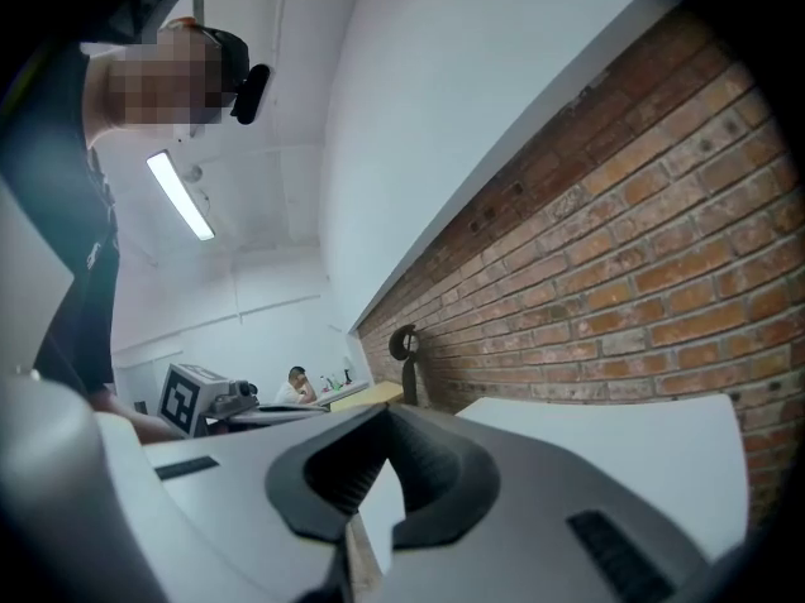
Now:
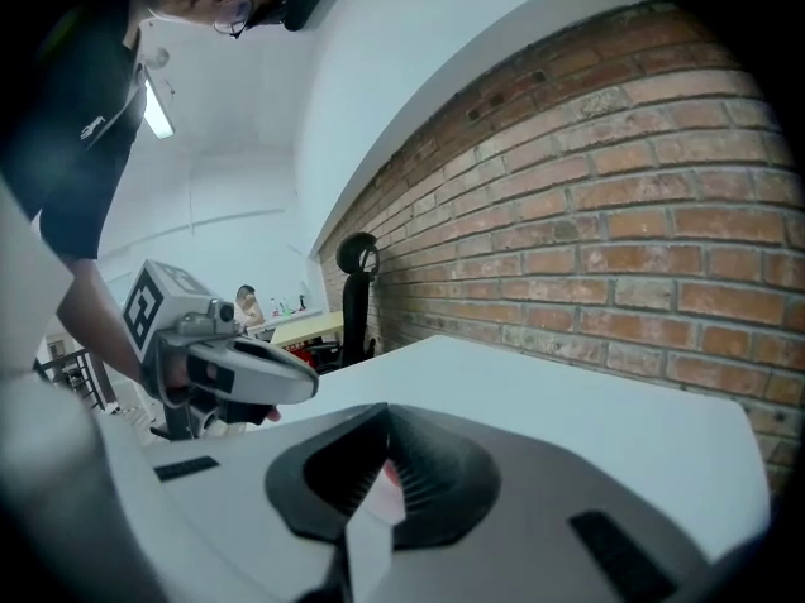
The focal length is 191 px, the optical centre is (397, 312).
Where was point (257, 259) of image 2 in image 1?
[302, 341]
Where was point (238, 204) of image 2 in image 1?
[279, 293]
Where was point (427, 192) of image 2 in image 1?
[450, 288]
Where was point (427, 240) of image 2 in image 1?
[458, 324]
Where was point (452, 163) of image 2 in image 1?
[465, 266]
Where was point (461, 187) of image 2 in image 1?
[476, 285]
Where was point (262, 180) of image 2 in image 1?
[297, 270]
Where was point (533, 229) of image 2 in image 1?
[535, 313]
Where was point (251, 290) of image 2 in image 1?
[301, 370]
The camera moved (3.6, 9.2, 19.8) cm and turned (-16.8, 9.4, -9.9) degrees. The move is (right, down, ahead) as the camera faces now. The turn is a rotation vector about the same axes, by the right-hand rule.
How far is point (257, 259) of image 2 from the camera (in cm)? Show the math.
In image 1: (302, 341)
Lens distortion: too large to triangulate
Estimated depth ≈ 196.9 cm
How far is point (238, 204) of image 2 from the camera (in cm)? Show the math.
In image 1: (279, 293)
Lens distortion: too large to triangulate
Estimated depth ≈ 177.1 cm
